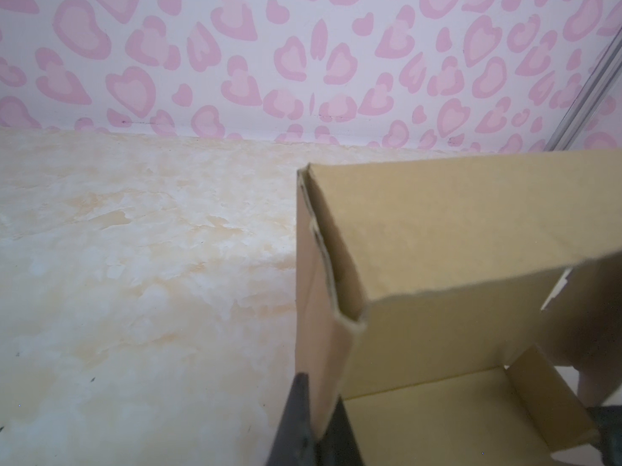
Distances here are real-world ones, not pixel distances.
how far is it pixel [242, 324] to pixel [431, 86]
0.545 metres.
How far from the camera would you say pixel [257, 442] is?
0.187 metres.
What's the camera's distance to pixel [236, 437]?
0.188 metres.
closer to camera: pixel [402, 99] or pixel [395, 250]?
Pixel [395, 250].
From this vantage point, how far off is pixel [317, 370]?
0.073 metres.
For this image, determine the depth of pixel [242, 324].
0.247 metres.
